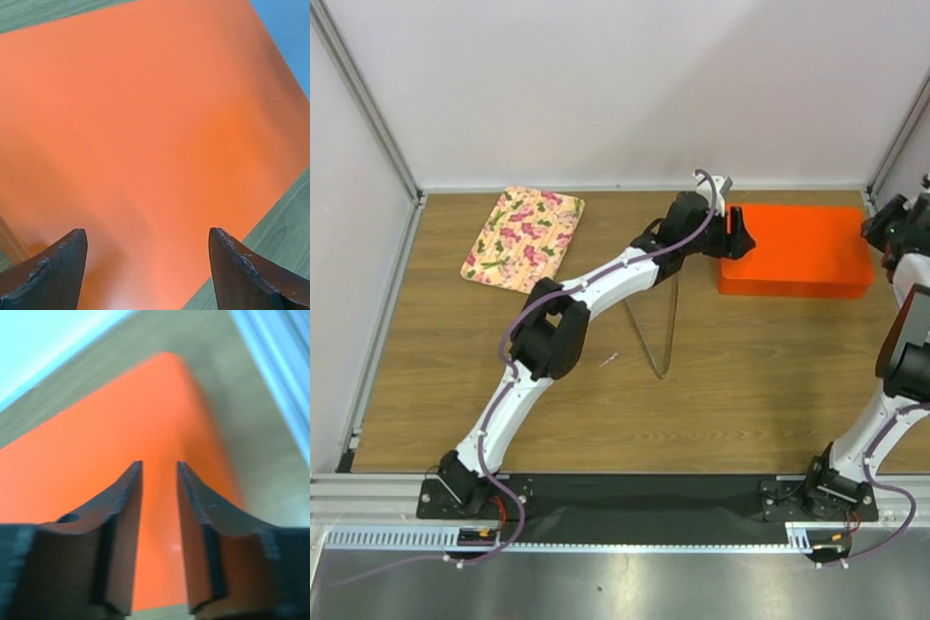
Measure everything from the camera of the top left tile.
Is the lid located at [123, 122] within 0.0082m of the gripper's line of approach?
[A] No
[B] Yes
A
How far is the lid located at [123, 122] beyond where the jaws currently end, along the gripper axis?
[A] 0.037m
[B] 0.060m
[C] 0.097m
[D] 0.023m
C
